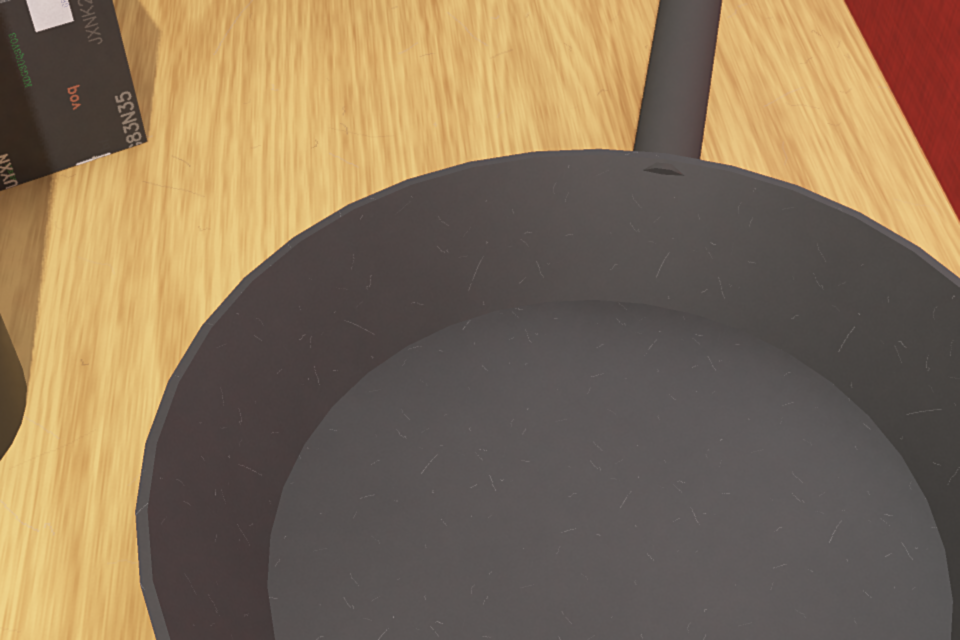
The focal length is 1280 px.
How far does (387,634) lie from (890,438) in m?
0.16

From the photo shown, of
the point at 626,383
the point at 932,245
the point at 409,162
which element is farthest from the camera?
the point at 409,162

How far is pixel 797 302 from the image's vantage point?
0.40 meters

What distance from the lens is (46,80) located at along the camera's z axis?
1.448 feet

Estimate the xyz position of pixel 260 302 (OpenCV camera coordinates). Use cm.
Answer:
(-6.3, -0.5, 36.9)

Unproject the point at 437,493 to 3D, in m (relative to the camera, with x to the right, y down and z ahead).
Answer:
(-0.012, 0.049, 0.366)

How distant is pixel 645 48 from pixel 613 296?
0.15 metres

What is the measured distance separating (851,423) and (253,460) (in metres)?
0.18

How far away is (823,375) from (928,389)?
35 millimetres

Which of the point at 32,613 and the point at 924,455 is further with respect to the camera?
the point at 924,455

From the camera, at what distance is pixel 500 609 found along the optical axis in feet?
1.12

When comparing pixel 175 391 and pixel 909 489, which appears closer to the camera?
pixel 175 391

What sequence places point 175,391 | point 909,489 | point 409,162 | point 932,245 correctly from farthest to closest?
1. point 409,162
2. point 932,245
3. point 909,489
4. point 175,391

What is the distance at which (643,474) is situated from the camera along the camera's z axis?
370 millimetres

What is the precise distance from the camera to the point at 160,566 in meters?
0.31

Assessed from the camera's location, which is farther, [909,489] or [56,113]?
[56,113]

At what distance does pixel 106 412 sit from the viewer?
39.2 cm

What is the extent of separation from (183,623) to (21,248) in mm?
193

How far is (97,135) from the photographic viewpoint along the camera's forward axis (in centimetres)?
46.6

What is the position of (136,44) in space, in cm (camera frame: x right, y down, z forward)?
(-14.0, -11.2, 52.3)

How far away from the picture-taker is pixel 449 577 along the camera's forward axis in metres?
0.35

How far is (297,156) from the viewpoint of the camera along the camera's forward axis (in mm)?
474

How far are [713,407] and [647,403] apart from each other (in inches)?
0.78
